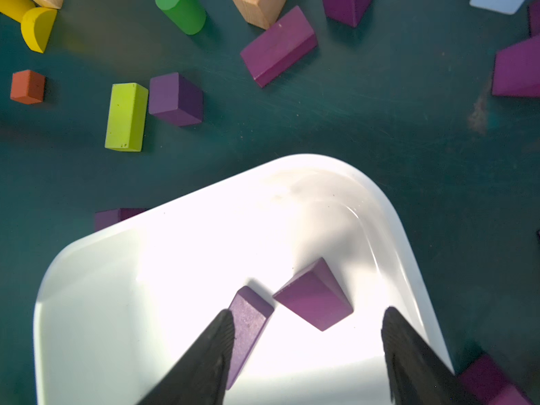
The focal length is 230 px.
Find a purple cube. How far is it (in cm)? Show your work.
Position in the image: (287, 40)
Opposite edges: (249, 70), (308, 24)
Span in pixels = sqrt((308 - 249)^2 + (70 - 24)^2) = 75 px
Physical span: about 5.8 cm
Distance from the camera = focal length * physical span / span in pixels = 230 * 5.8 / 75 = 17.8 cm
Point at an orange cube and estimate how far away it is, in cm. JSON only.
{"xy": [35, 86], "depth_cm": 26.7}
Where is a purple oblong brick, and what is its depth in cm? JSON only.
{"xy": [174, 97], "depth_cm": 18.9}
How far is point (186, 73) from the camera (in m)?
0.223
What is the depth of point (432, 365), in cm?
6.8
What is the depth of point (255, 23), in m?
0.204
